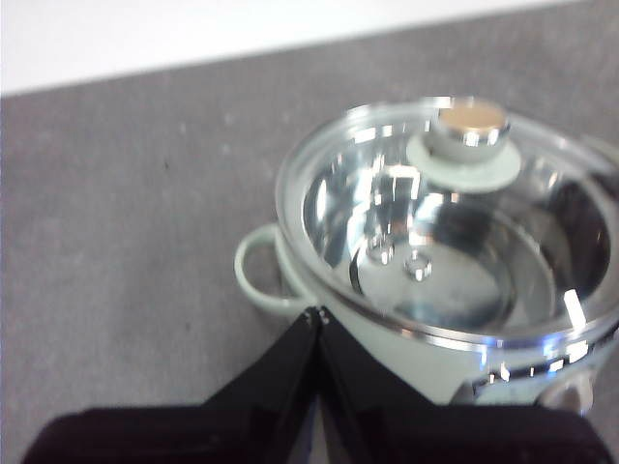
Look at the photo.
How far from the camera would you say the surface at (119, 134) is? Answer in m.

0.597 meters.

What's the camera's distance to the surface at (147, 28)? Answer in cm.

68.3 centimeters.

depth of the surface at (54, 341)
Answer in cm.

38.8 centimeters.

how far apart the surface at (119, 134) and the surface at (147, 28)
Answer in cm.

20.3 centimeters.

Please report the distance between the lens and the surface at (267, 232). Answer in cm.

30.7 centimeters.

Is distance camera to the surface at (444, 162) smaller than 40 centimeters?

Yes.

